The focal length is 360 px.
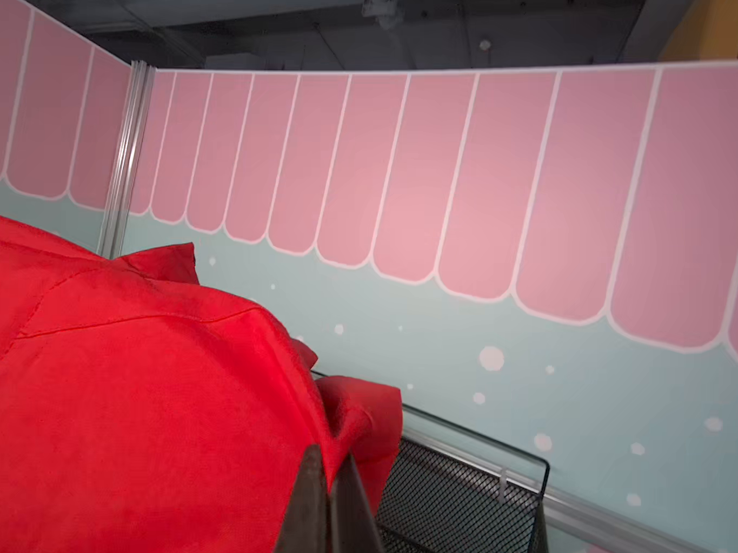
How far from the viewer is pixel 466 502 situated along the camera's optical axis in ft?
1.623

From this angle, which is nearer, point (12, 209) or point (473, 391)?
point (473, 391)

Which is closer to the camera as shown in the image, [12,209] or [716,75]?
[716,75]

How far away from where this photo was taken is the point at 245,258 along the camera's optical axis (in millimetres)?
675

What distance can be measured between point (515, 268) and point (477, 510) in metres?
0.299

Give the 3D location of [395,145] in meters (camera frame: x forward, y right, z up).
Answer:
(0.594, 0.039, 0.200)

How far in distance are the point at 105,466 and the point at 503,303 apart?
501mm

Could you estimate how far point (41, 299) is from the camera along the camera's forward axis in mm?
131

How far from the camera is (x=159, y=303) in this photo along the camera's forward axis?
0.429 ft

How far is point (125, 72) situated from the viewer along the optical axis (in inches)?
28.51

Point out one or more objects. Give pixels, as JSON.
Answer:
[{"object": "wire basket", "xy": [458, 518]}]

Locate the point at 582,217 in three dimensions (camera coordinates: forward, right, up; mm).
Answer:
(506, 274, 73)

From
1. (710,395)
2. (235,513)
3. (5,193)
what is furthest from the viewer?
(5,193)

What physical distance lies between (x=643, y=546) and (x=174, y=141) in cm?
95.1

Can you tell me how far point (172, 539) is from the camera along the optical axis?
0.375 feet

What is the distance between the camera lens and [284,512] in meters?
0.117

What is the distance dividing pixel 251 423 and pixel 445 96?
0.568 meters

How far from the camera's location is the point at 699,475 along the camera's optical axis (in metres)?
0.455
